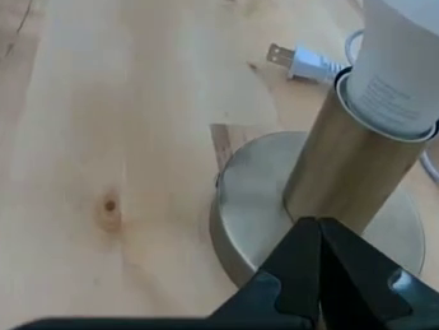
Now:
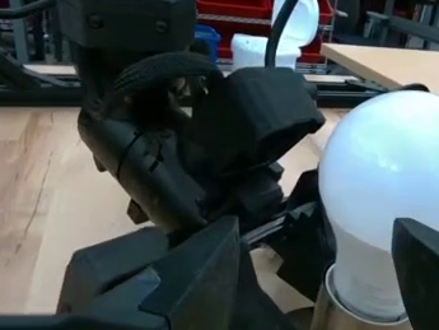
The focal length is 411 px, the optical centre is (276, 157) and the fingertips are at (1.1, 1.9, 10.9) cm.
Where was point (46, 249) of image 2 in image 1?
[43, 56]
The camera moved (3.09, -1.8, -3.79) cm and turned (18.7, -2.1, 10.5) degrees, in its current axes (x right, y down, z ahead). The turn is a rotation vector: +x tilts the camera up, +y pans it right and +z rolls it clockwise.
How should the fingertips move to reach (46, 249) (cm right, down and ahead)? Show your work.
In image 1: (43, 56)
Lens distortion: small
Corrected for the turn = (43, 56) rotated by (-18.7, 2.1, -10.5) degrees = (63, 233)
Shift in x = 63 - 46 = 17 px
Pixels from centre = 63 - 276 = -213 px
Depth = (focal length * move right - pixels from centre * move ahead) / shift = (411 * 3.09 - (-213) * (-3.79)) / 17 = (1269.99 - 807.27) / 17 = 462.72 / 17 = 27.2 cm
Right of the camera ≈ -15.4 cm
Down from the camera ≈ 6.2 cm
From the fingertips = (right, down, depth) - fingertips = (-15.4, 6.2, 27.2) - (1.1, 1.9, 10.9) = (-16.5, 4.3, 16.3) cm
Between the fingers? no
